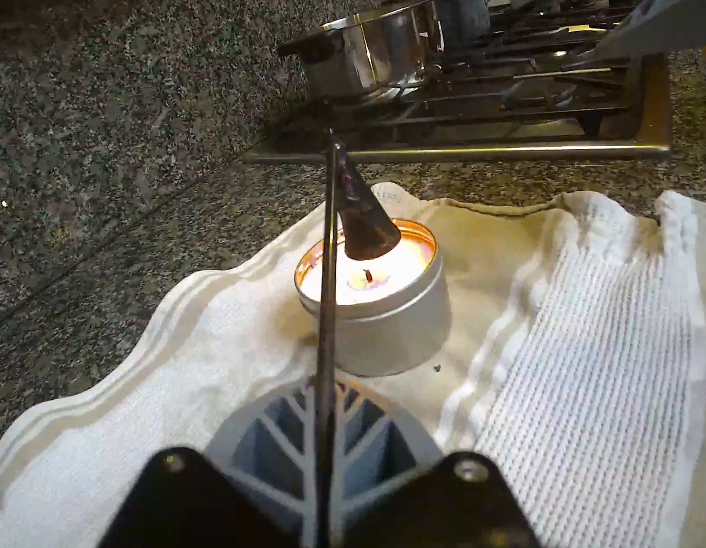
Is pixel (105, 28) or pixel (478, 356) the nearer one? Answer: pixel (478, 356)
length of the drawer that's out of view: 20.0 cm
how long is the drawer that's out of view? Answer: 20.0 cm
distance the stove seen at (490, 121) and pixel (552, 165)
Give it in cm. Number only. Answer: 10.7
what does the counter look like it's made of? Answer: it looks like speckled granite or a similar stone.
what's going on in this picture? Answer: a gripper is holding a thin rod with a dark cone-shaped end over a lit candle in a tin, which sits on a cloth on a speckled counter near a gas stove.
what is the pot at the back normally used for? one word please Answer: cooking
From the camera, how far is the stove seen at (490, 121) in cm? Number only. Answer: 44.1
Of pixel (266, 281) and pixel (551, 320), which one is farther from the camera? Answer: pixel (266, 281)
